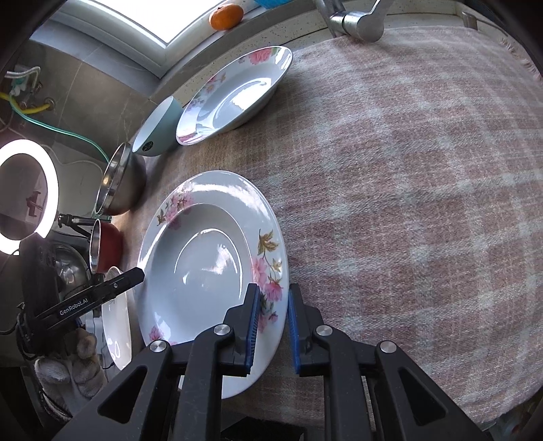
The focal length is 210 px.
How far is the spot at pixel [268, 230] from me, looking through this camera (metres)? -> 0.131 m.
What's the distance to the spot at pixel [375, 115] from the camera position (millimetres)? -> 137 mm.
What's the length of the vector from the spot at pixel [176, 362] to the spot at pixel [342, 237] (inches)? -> 4.7 in.
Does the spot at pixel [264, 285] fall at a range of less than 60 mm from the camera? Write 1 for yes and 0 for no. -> 0
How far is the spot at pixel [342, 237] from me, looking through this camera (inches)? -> 5.4 in.
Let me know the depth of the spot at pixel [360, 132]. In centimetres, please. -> 14.2 cm.
